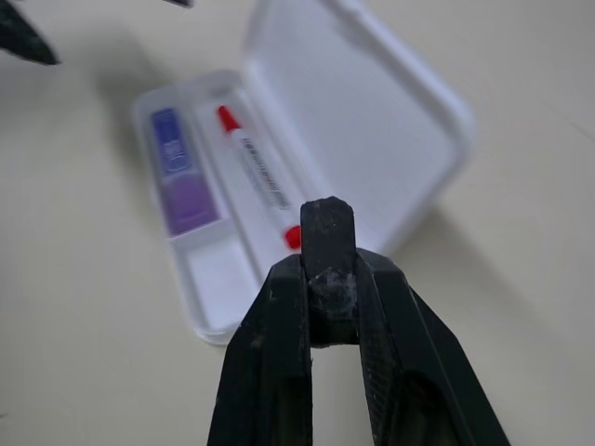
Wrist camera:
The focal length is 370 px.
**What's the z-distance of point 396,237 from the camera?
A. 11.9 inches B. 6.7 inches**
B.

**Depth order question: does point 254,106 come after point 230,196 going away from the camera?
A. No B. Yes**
B.

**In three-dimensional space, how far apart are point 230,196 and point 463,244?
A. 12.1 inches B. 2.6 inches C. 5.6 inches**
C.

